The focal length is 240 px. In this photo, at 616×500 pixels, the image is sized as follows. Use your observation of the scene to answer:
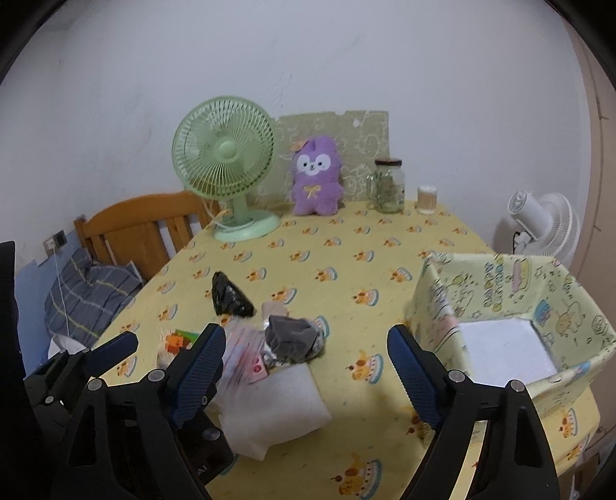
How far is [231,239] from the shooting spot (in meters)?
0.54

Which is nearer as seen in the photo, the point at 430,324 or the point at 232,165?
the point at 430,324

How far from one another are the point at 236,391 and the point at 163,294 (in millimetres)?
276

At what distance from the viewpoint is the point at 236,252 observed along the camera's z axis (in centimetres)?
48.4

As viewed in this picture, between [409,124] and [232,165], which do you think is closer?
[232,165]

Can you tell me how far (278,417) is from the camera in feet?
0.53

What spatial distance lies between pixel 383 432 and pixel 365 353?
0.09 m

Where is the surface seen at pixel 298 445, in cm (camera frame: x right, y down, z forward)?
(-0.6, 15.3, 15.6)

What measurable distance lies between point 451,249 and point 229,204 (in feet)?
2.18

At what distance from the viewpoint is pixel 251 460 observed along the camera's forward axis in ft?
0.47

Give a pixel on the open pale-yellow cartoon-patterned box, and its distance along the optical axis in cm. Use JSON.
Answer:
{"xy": [501, 292], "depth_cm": 19.7}

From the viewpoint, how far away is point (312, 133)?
60.9 centimetres

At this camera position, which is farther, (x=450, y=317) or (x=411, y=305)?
(x=411, y=305)

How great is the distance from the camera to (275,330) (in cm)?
22.0

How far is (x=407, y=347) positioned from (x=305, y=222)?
51.3 centimetres

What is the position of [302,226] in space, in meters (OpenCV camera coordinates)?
(-0.009, -0.090, 0.567)

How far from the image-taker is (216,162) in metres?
0.40

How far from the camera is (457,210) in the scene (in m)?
0.66
